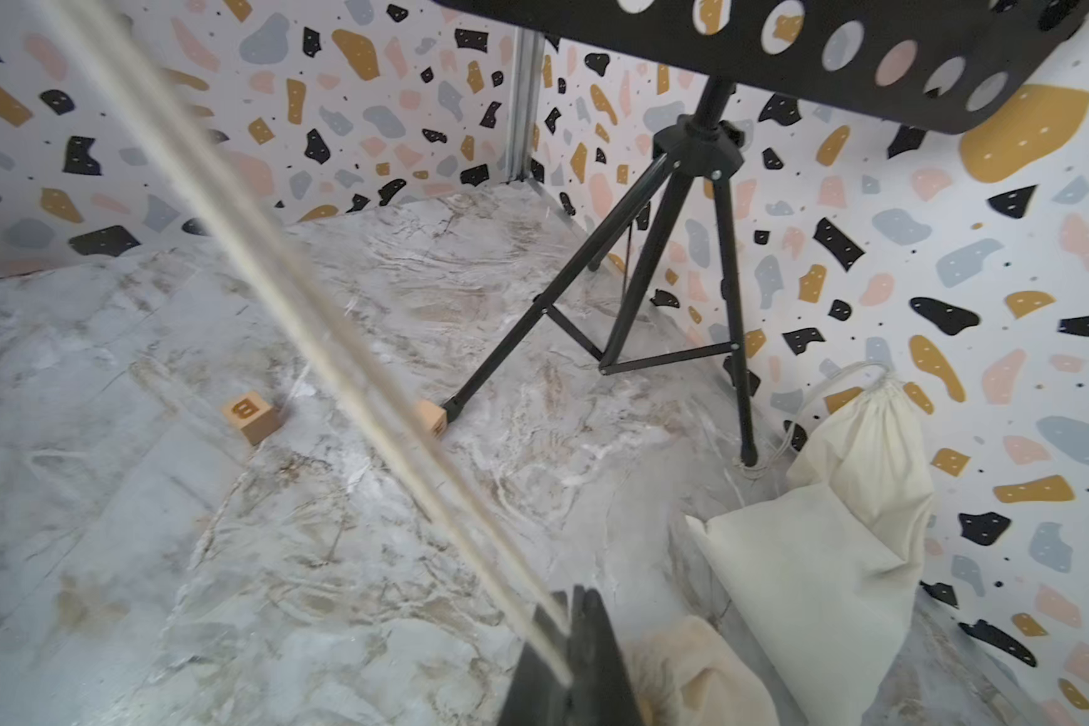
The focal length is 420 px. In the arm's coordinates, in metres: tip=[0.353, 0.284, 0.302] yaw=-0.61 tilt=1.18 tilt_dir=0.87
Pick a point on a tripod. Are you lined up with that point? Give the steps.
Tripod: pixel (696, 147)
Going straight down, the gripper lands at: (574, 613)
Offset right in the image ≈ 0.088 m
Offset up in the image ≈ 0.281 m
Image right, in the arm's axes = (cos(yaw), sin(yaw)) = (cos(-0.61), sin(-0.61)) = (0.820, -0.573)
Image up, in the arm's axes = (-sin(yaw), cos(yaw)) = (0.573, 0.820)
Move = offset right × image right + offset up × image up = 0.088 × (0.820, -0.573) + 0.281 × (0.573, 0.820) = (0.233, 0.180) m
Target = tip + move = (0.353, 0.284) + (0.233, 0.180) = (0.586, 0.464) m
Length of the move = √(0.233² + 0.180²) = 0.294 m
Lined up (within 0.02 m)? 0.294 ≥ 0.02, so no
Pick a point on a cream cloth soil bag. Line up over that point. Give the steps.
Cream cloth soil bag: pixel (816, 557)
Going straight down, the gripper lands at: (574, 613)
Offset right in the image ≈ 0.234 m
Offset up in the image ≈ 0.091 m
Image right, in the arm's axes = (cos(yaw), sin(yaw)) = (cos(-0.61), sin(-0.61)) = (0.820, -0.573)
Image up, in the arm's axes = (-sin(yaw), cos(yaw)) = (0.573, 0.820)
Move = offset right × image right + offset up × image up = 0.234 × (0.820, -0.573) + 0.091 × (0.573, 0.820) = (0.244, -0.059) m
Target = tip + move = (0.353, 0.284) + (0.244, -0.059) = (0.597, 0.225) m
Length of the move = √(0.244² + (-0.059)²) = 0.251 m
Lined up to begin with (within 0.02 m)? 0.251 ≥ 0.02, so no
